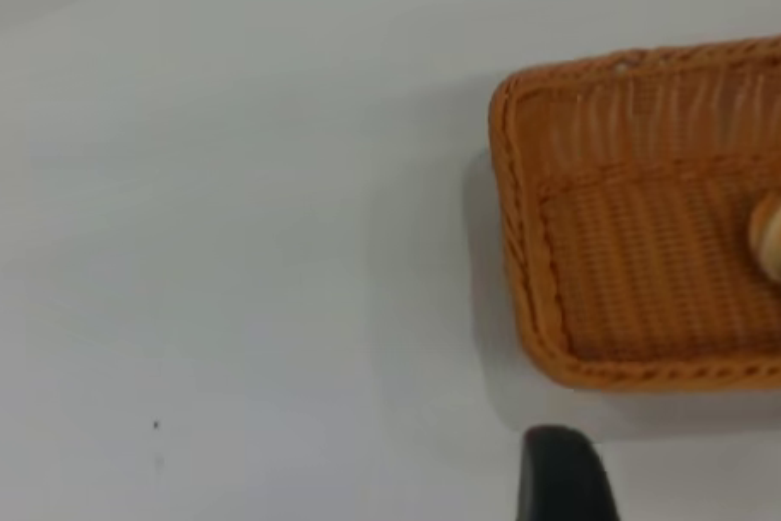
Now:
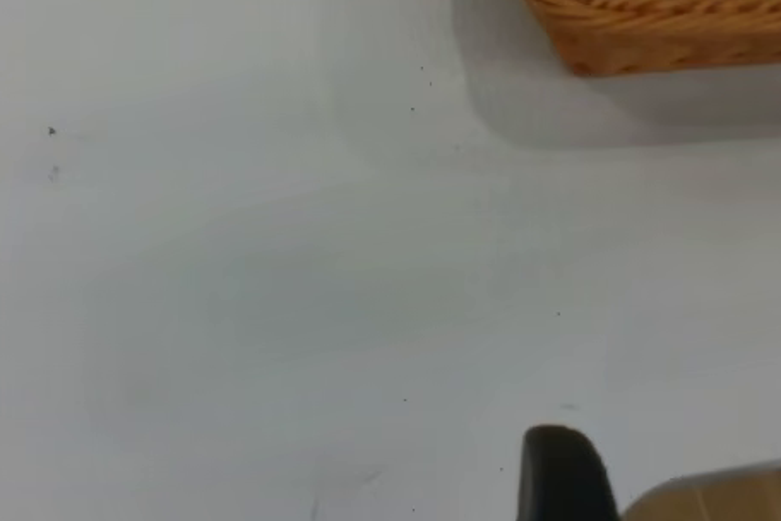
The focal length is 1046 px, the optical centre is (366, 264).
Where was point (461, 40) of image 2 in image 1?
[480, 346]
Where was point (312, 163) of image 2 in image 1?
[362, 454]
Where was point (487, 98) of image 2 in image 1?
[501, 398]
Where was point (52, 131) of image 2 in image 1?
[156, 424]
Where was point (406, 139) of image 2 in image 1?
[437, 434]
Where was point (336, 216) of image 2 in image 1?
[381, 501]
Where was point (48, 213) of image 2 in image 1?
[153, 497]
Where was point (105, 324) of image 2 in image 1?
out of view
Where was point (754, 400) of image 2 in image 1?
out of view
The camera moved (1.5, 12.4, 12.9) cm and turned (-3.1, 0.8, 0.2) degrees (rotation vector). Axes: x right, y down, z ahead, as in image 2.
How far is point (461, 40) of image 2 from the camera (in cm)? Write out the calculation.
Match in image 1: (480, 346)
Lens distortion: small
Without the rotation = (480, 346) rotated by (3.1, -0.8, -0.2) degrees = (465, 289)
Disparity in y = 289 - 40 = 249 px
Pixels from centre = 289 - 264 = 25 px
Depth = (focal length * move down - pixels from centre * move ahead) / disparity = (1046 * 12.4 - 25 * 12.9) / 249 = (12970.4 - 322.5) / 249 = 12647.9 / 249 = 50.8 cm
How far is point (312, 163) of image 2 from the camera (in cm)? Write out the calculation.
Match in image 1: (362, 454)
Lens distortion: small
Without the rotation = (362, 454) rotated by (3.1, -0.8, -0.2) degrees = (348, 396)
Disparity in y = 396 - 163 = 233 px
Pixels from centre = 396 - 264 = 132 px
Depth = (focal length * move down - pixels from centre * move ahead) / disparity = (1046 * 12.4 - 132 * 12.9) / 233 = (12970.4 - 1702.8) / 233 = 11267.6 / 233 = 48.4 cm
